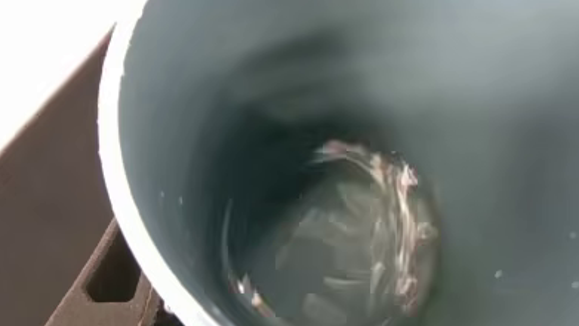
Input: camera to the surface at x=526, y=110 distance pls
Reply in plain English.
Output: The camera is separated from the surface at x=526, y=110 by 3.5 inches.
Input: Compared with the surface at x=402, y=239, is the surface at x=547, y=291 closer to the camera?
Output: yep
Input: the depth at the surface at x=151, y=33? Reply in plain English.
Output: The distance between the lens and the surface at x=151, y=33 is 2.7 inches.
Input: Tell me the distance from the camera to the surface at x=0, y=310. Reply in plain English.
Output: From the lens, the surface at x=0, y=310 is about 11.2 inches away.
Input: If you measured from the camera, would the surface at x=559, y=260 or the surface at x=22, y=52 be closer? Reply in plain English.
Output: In this photo, of the surface at x=559, y=260 and the surface at x=22, y=52, the one closer to the camera is the surface at x=559, y=260.
